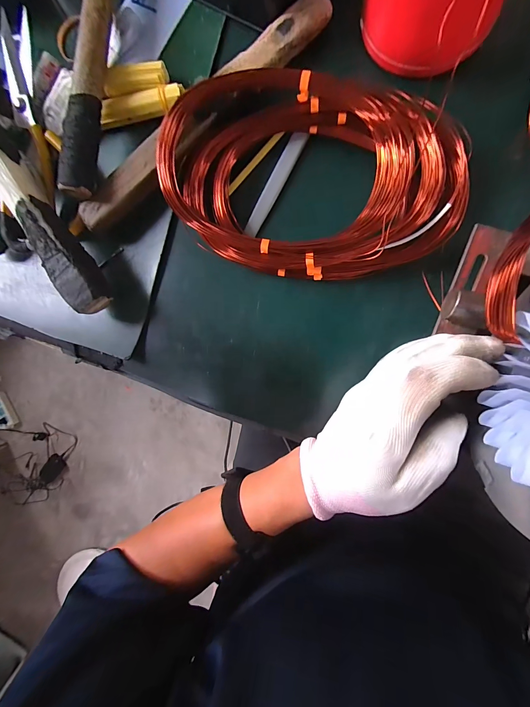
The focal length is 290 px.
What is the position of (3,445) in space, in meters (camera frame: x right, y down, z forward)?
(-1.195, 0.419, 1.311)

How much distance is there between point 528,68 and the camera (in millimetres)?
234

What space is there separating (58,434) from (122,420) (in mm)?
321

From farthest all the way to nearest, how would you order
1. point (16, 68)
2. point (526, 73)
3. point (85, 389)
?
1. point (85, 389)
2. point (16, 68)
3. point (526, 73)

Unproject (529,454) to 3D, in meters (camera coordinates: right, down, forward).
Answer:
(0.126, 0.048, 0.136)

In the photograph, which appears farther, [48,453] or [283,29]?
[48,453]

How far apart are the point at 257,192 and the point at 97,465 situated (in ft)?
4.592

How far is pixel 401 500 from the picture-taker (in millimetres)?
184

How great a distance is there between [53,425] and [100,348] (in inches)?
49.10

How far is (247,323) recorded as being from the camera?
28.1 cm

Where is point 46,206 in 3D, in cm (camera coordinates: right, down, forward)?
(-20.4, -13.8, 26.8)

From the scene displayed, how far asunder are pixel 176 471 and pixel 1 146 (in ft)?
3.809

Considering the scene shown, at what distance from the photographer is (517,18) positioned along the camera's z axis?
23.7cm

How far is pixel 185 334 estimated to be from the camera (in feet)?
0.953

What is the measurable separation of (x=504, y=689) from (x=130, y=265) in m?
0.475

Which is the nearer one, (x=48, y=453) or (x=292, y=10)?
(x=292, y=10)

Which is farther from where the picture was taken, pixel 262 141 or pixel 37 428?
pixel 37 428

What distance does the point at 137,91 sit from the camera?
0.873 ft

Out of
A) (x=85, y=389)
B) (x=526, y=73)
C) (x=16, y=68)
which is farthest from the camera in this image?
(x=85, y=389)

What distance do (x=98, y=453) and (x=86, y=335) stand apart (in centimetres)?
119.6

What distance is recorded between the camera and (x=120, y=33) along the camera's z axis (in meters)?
0.270

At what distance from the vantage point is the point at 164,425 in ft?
3.867

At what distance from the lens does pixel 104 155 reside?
0.982ft
